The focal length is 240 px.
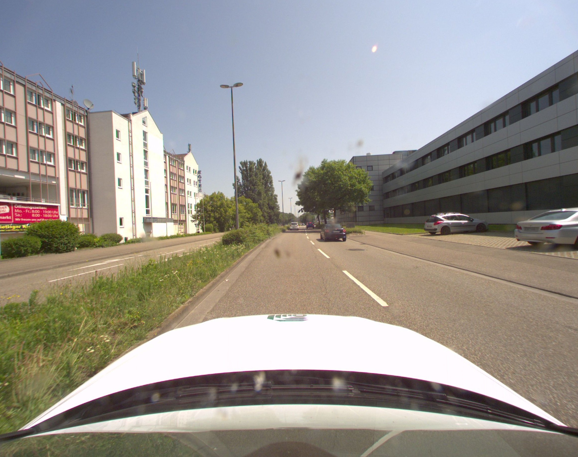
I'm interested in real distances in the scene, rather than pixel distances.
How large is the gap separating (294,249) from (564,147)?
1991 centimetres

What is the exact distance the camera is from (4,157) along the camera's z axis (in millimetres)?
21144

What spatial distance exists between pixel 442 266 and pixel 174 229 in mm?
51616

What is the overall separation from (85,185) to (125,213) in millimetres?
5365

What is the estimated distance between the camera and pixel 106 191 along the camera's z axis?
29.8 m

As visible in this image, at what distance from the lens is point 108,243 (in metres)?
21.2

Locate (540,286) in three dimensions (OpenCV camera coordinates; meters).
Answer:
(5.38, 1.22, 5.35)

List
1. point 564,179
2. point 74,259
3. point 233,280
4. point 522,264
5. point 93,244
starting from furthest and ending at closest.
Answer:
1. point 93,244
2. point 564,179
3. point 74,259
4. point 522,264
5. point 233,280

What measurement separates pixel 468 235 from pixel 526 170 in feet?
28.6

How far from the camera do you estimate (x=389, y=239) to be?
1762 cm

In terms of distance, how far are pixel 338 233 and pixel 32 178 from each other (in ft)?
100

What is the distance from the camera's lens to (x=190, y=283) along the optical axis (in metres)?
5.43

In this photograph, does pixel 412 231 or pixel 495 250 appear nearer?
pixel 495 250

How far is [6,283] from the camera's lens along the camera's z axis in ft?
27.7

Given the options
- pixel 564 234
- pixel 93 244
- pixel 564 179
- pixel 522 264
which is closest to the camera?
pixel 522 264

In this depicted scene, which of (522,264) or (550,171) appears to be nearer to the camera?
(522,264)

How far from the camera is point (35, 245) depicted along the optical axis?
1529 cm

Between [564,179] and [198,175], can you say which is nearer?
[564,179]

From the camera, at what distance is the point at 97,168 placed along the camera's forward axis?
1173 inches

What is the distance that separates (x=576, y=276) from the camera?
5930 millimetres

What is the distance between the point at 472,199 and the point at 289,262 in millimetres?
26248

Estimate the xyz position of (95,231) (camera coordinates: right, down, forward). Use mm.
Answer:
(-24406, 406, 29977)

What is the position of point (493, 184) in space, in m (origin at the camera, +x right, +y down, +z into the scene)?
(19.02, -4.03, 22.91)
